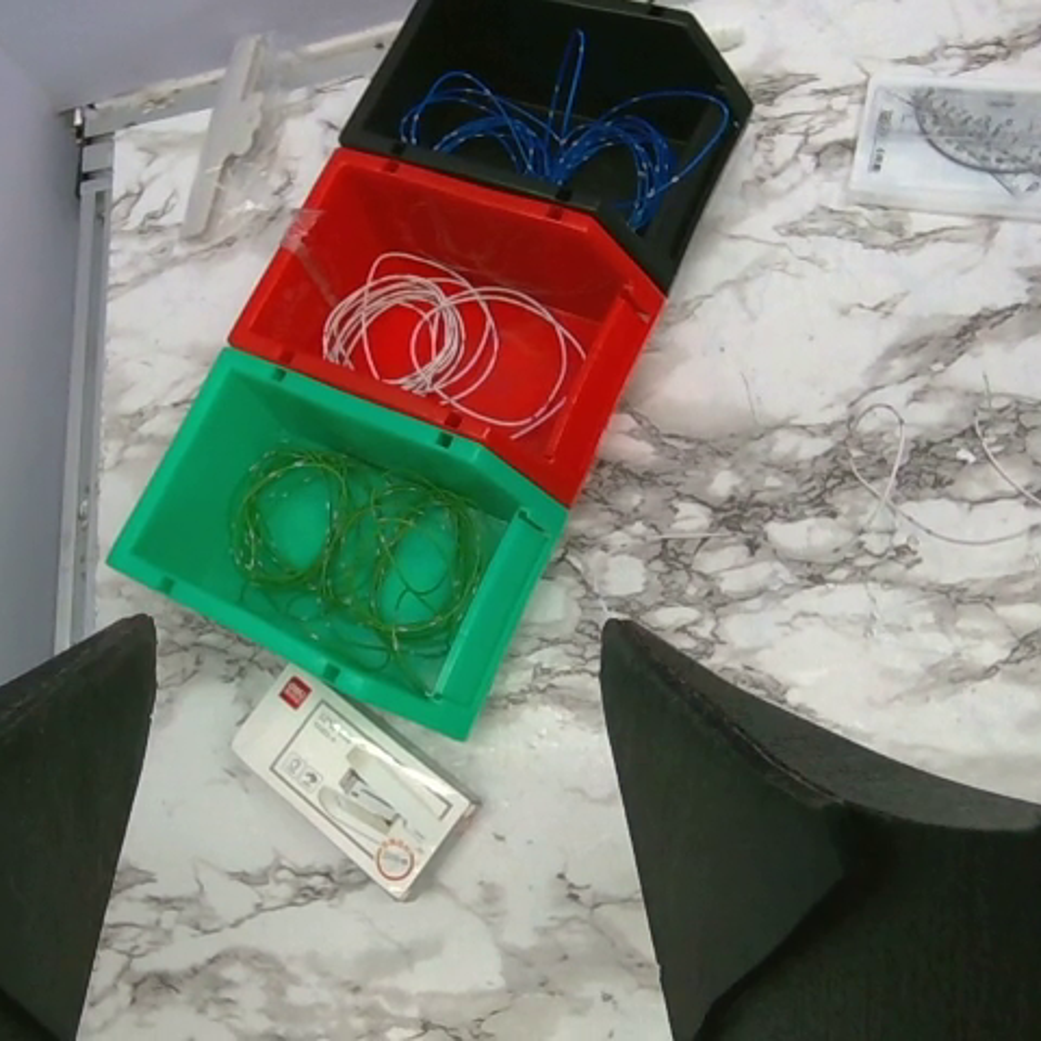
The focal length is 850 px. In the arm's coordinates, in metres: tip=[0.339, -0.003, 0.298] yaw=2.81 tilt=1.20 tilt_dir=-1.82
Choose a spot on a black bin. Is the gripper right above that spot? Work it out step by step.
Black bin: pixel (647, 48)
Spot straight below the gripper: (517, 749)
Error right in the picture: about 0.086 m
Error up in the picture: about 0.342 m
Picture right, in the arm's axes = (cos(yaw), sin(yaw)) = (cos(2.81), sin(2.81)) = (-0.946, 0.326)
Picture up, in the arm's axes = (-sin(yaw), cos(yaw)) = (-0.326, -0.946)
Move = error right * picture right + error up * picture up = 0.086 * (-0.946, 0.326) + 0.342 * (-0.326, -0.946) = (-0.193, -0.295) m
Goal = tip + move = (0.339, -0.003) + (-0.193, -0.295) = (0.146, -0.298) m
Length of the move = sqrt((-0.193)^2 + (-0.295)^2) = 0.353 m
Lined up (within 0.02 m)? 0.353 >= 0.02, so no
